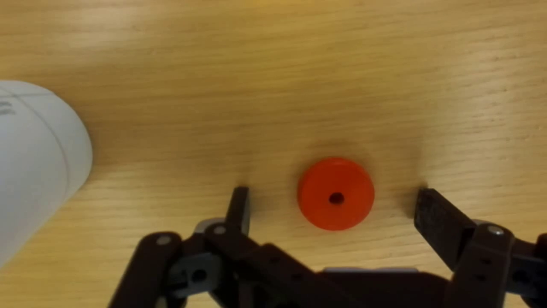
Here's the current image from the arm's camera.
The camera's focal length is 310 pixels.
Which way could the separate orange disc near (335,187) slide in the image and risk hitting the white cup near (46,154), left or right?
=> left
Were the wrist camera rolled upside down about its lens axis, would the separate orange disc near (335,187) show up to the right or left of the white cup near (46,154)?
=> left
